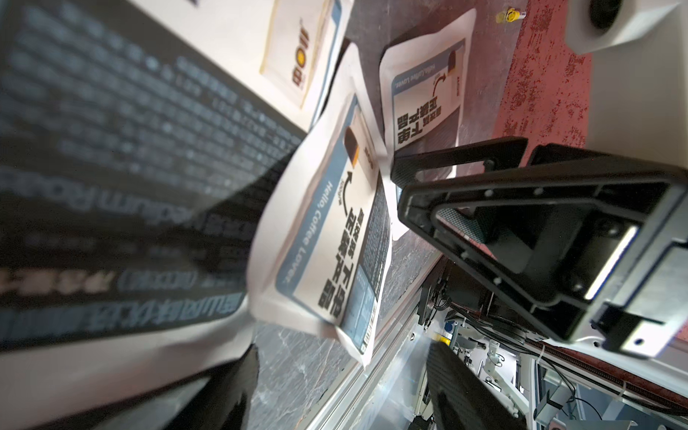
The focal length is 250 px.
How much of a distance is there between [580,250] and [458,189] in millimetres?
48

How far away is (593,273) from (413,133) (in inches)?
4.24

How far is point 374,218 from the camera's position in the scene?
0.405 feet

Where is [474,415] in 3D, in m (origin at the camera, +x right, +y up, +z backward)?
(0.033, -0.048, -0.064)

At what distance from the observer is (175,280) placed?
0.05 meters

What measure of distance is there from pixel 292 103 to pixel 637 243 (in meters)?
0.11

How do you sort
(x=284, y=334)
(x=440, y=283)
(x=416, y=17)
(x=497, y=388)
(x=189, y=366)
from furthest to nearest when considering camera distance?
(x=497, y=388), (x=440, y=283), (x=416, y=17), (x=284, y=334), (x=189, y=366)

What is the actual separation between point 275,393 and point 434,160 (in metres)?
0.14

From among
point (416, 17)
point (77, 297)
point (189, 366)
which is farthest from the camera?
point (416, 17)

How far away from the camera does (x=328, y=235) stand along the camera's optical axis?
3.35 inches

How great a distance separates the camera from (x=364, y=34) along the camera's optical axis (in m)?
0.10

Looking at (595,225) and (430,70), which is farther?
(430,70)

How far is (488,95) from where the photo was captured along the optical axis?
1.283ft

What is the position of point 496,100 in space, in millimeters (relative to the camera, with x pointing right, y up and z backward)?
(287, 201, -470)

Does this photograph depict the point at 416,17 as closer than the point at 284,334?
No

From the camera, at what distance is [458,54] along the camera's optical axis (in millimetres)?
159

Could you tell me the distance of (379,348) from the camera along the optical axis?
24.6 cm

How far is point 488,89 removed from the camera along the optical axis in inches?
14.89

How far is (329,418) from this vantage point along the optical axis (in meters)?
0.18

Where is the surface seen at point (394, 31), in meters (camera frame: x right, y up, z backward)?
(0.025, 0.084, -0.123)

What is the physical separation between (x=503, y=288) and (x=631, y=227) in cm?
4.2

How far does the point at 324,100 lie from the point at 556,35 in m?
0.69
